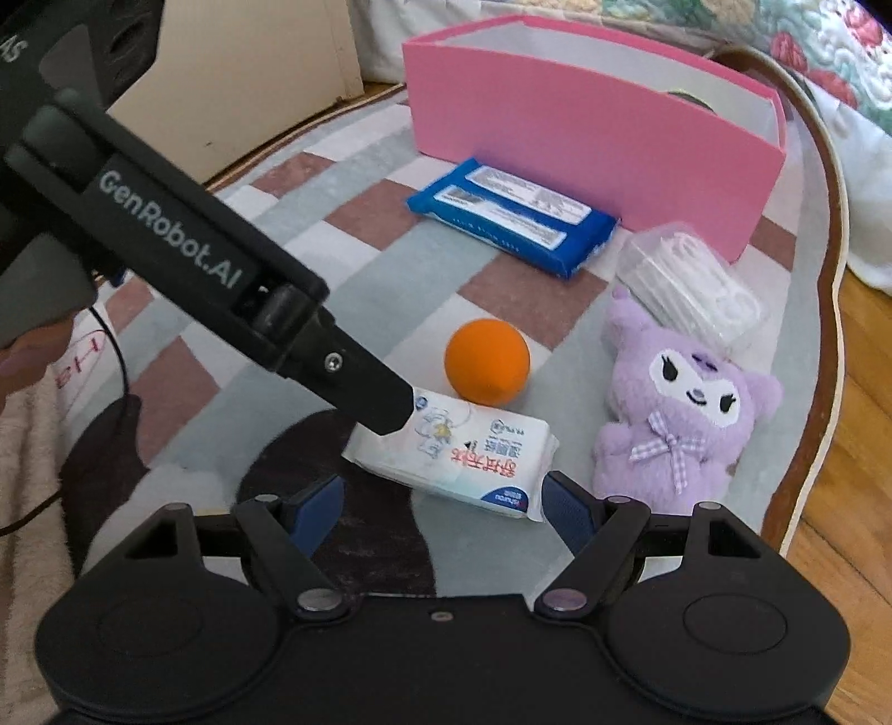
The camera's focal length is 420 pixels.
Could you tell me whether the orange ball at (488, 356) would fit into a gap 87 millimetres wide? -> yep
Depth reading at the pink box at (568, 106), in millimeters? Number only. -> 213
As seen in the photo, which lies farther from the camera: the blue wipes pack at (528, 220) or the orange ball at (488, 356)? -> blue wipes pack
